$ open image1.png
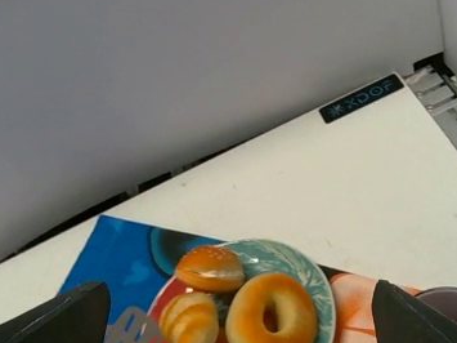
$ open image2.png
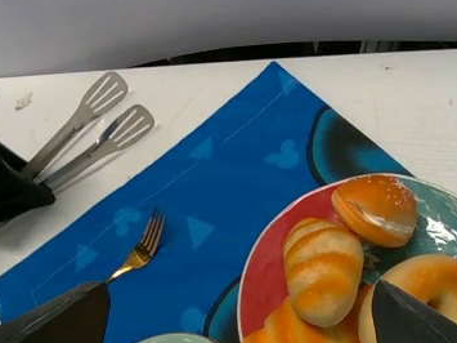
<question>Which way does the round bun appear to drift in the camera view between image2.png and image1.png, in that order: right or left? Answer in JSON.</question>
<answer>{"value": "left"}</answer>
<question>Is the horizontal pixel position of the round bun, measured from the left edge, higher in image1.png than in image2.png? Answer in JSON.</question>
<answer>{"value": "no"}</answer>
